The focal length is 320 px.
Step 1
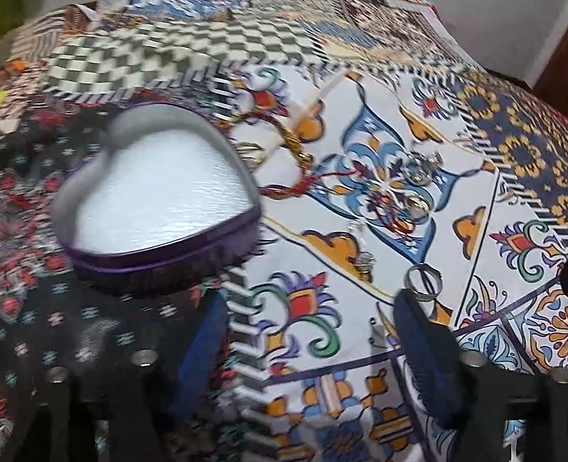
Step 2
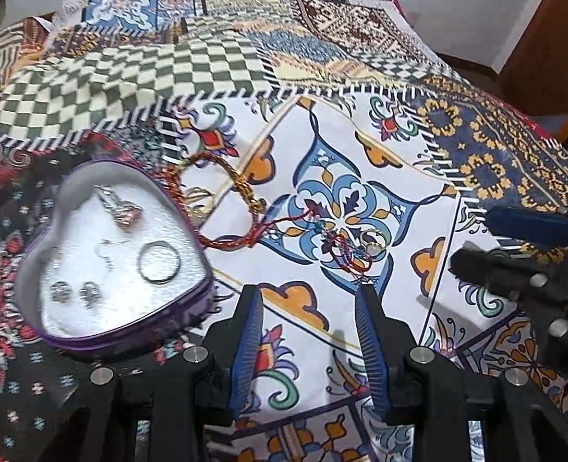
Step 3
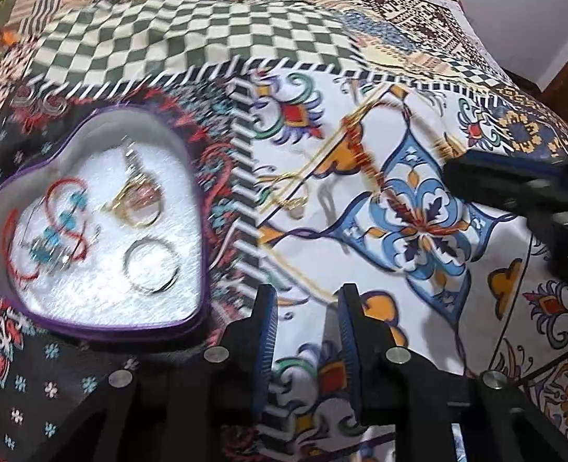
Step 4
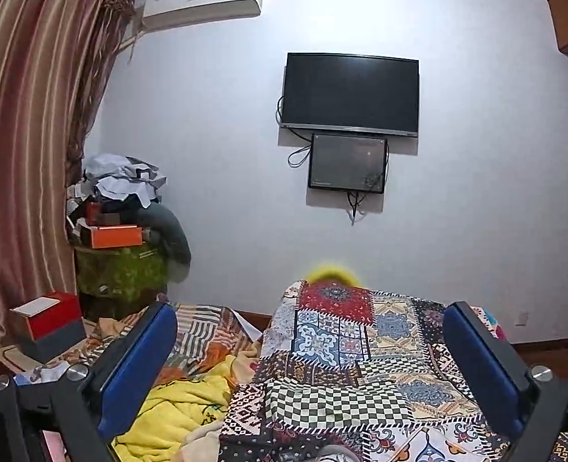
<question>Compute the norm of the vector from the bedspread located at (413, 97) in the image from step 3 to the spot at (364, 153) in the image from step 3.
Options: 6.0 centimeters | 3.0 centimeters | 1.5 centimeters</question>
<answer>6.0 centimeters</answer>
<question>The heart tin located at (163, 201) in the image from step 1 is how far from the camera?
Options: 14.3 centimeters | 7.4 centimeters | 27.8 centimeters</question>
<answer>14.3 centimeters</answer>
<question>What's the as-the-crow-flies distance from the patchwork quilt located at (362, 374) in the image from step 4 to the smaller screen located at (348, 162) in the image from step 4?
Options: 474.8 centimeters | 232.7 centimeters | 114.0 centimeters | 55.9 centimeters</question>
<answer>114.0 centimeters</answer>
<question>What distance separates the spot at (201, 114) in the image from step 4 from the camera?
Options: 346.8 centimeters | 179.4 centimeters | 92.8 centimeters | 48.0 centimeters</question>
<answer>179.4 centimeters</answer>
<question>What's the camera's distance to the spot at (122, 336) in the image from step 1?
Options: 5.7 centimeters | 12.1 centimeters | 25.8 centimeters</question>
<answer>12.1 centimeters</answer>
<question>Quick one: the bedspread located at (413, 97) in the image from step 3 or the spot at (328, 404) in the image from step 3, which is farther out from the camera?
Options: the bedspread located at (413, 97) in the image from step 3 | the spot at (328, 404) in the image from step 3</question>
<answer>the bedspread located at (413, 97) in the image from step 3</answer>
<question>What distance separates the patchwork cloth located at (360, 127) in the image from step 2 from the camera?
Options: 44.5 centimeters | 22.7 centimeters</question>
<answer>22.7 centimeters</answer>
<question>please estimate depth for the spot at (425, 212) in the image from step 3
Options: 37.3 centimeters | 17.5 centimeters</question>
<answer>17.5 centimeters</answer>
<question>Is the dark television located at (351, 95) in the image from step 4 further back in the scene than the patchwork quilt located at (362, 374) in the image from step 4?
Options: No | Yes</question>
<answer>Yes</answer>
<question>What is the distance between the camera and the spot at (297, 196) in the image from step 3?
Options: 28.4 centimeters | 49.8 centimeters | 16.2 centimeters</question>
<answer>16.2 centimeters</answer>
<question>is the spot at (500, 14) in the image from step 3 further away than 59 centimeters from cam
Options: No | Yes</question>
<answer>Yes</answer>
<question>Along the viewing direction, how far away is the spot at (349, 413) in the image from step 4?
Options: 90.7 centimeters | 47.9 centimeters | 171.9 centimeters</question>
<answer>47.9 centimeters</answer>
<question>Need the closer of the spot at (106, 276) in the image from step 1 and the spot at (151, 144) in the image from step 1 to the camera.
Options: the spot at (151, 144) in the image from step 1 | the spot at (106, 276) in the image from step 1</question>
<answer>the spot at (106, 276) in the image from step 1</answer>
